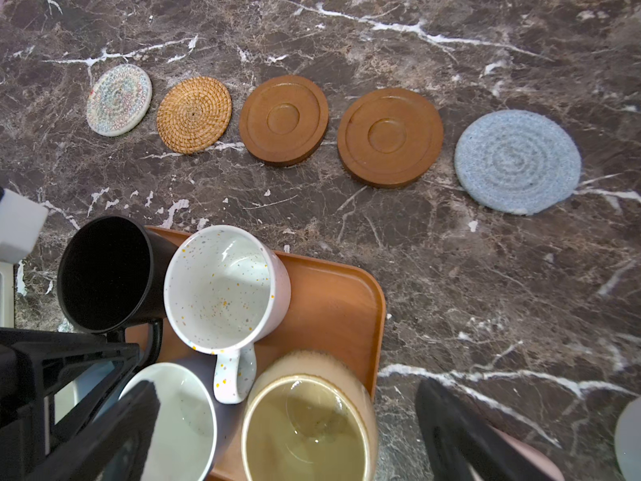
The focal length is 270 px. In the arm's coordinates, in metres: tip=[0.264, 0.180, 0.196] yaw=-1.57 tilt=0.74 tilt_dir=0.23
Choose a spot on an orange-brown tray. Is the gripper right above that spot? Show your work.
Orange-brown tray: pixel (335, 300)
Spot straight below the gripper: (314, 349)
Gap right in the image ~ 0.017 m
Gap up in the image ~ 0.038 m
Image right, in the arm's axes = (cos(yaw), sin(yaw)) = (cos(-1.57), sin(-1.57)) = (0.001, -1.000)
Image up, in the arm's axes = (-sin(yaw), cos(yaw)) = (1.000, 0.001)
Move = gap right * image right + gap up * image up = 0.017 * (0.001, -1.000) + 0.038 * (1.000, 0.001) = (0.038, -0.017) m
New position = tip + move = (0.264, 0.180) + (0.038, -0.017) = (0.302, 0.163) m
Length of the move = sqrt(0.038**2 + (-0.017)**2) = 0.042 m
Lined up (within 0.02 m)? 0.042 >= 0.02, so no
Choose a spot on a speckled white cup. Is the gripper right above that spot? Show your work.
Speckled white cup: pixel (223, 287)
Spot straight below the gripper: (314, 349)
Gap right in the image ~ -0.099 m
Gap up in the image ~ 0.052 m
Image right, in the arm's axes = (cos(yaw), sin(yaw)) = (cos(-1.57), sin(-1.57)) = (0.001, -1.000)
Image up, in the arm's axes = (-sin(yaw), cos(yaw)) = (1.000, 0.001)
Move = gap right * image right + gap up * image up = -0.099 * (0.001, -1.000) + 0.052 * (1.000, 0.001) = (0.052, 0.099) m
New position = tip + move = (0.264, 0.180) + (0.052, 0.099) = (0.316, 0.279) m
Length of the move = sqrt(0.052**2 + 0.099**2) = 0.112 m
Lined up (within 0.02 m)? 0.112 >= 0.02, so no
